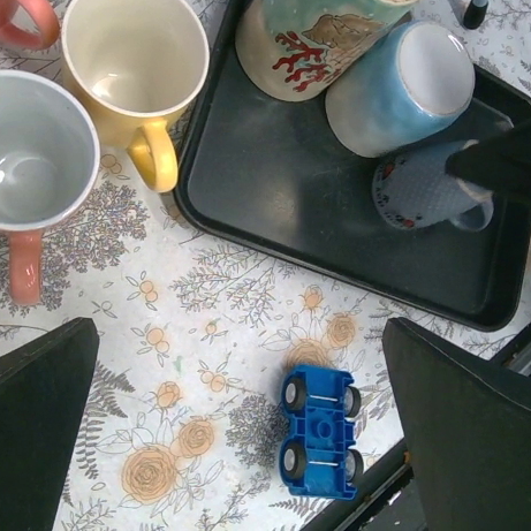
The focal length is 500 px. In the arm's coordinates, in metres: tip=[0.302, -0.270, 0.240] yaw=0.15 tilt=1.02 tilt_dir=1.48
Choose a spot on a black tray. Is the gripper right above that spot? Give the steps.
Black tray: pixel (273, 188)
Going straight down, the gripper lands at: (130, 315)
Gap right in the image: about 0.112 m
Gap up in the image: about 0.103 m
Image right, in the arm's axes = (cos(yaw), sin(yaw)) = (cos(0.15), sin(0.15)) = (0.989, 0.149)
Image up, in the arm's axes = (-sin(yaw), cos(yaw)) = (-0.149, 0.989)
Move = gap right * image right + gap up * image up = 0.112 * (0.989, 0.149) + 0.103 * (-0.149, 0.989) = (0.095, 0.119) m
New position = tip + move = (0.302, -0.270) + (0.095, 0.119) = (0.397, -0.151) m
Length of the move = sqrt(0.095^2 + 0.119^2) = 0.152 m
Lined up (within 0.02 m)? 0.152 >= 0.02, so no
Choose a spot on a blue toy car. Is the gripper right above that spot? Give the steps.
Blue toy car: pixel (320, 467)
Going straight down, the gripper lands at: (130, 315)
Gap right in the image: about 0.139 m
Gap up in the image: about -0.113 m
Image right, in the arm's axes = (cos(yaw), sin(yaw)) = (cos(0.15), sin(0.15)) = (0.989, 0.149)
Image up, in the arm's axes = (-sin(yaw), cos(yaw)) = (-0.149, 0.989)
Move = gap right * image right + gap up * image up = 0.139 * (0.989, 0.149) + (-0.113) * (-0.149, 0.989) = (0.154, -0.091) m
New position = tip + move = (0.302, -0.270) + (0.154, -0.091) = (0.456, -0.361) m
Length of the move = sqrt(0.154^2 + (-0.091)^2) = 0.179 m
Lined up (within 0.02 m)? 0.179 >= 0.02, so no
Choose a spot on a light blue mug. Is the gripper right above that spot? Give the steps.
Light blue mug: pixel (399, 98)
Going straight down, the gripper lands at: (130, 315)
Gap right in the image: about 0.173 m
Gap up in the image: about 0.157 m
Image right, in the arm's axes = (cos(yaw), sin(yaw)) = (cos(0.15), sin(0.15)) = (0.989, 0.149)
Image up, in the arm's axes = (-sin(yaw), cos(yaw)) = (-0.149, 0.989)
Move = gap right * image right + gap up * image up = 0.173 * (0.989, 0.149) + 0.157 * (-0.149, 0.989) = (0.148, 0.181) m
New position = tip + move = (0.302, -0.270) + (0.148, 0.181) = (0.450, -0.089) m
Length of the move = sqrt(0.148^2 + 0.181^2) = 0.234 m
Lined up (within 0.02 m)? 0.234 >= 0.02, so no
